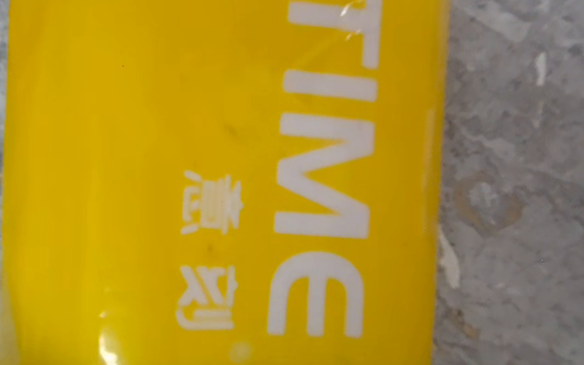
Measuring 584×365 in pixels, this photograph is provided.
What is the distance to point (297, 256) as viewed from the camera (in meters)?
0.070

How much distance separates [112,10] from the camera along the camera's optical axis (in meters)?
0.067

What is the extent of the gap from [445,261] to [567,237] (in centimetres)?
2.6

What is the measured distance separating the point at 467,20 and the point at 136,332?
0.090 meters

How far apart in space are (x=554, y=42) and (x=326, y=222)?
7.0cm

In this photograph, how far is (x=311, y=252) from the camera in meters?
0.071

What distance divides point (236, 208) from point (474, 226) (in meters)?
0.060

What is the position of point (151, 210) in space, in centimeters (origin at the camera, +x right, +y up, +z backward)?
(-2.1, -0.4, -6.5)

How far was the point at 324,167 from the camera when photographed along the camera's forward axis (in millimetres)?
72

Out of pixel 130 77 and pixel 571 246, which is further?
pixel 571 246

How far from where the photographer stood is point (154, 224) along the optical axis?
65 millimetres

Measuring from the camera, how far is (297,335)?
0.228ft

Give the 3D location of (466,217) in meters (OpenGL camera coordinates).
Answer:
(0.036, -0.007, -0.106)

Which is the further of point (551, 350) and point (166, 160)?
point (551, 350)

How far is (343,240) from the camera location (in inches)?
2.85

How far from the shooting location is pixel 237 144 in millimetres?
69

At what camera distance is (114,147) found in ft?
0.214

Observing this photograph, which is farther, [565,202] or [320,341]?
[565,202]

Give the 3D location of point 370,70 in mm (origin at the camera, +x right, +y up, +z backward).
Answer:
(11, 16, -76)

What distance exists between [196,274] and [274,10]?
40 mm
